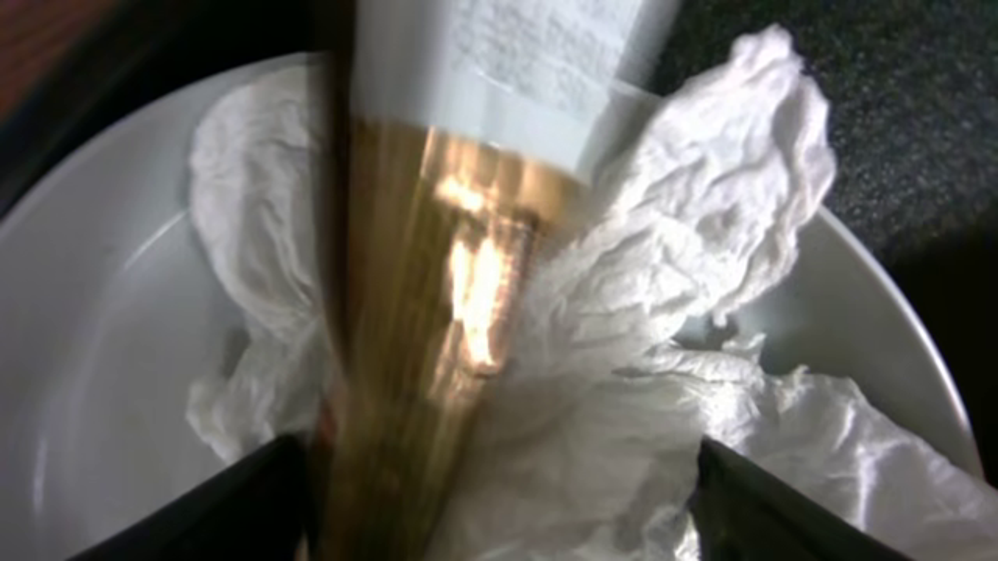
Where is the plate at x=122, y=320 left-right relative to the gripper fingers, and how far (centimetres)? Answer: 7.1 left
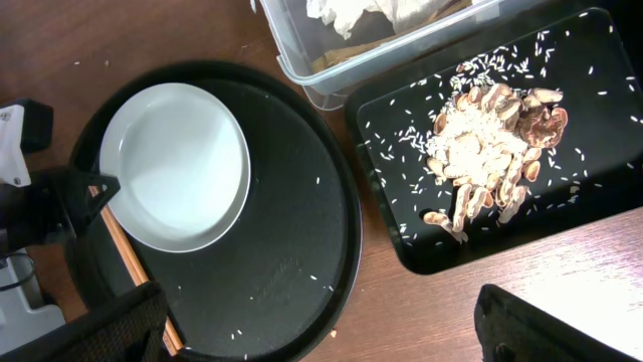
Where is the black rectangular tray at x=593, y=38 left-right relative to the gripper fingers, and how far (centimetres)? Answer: 25.4 right
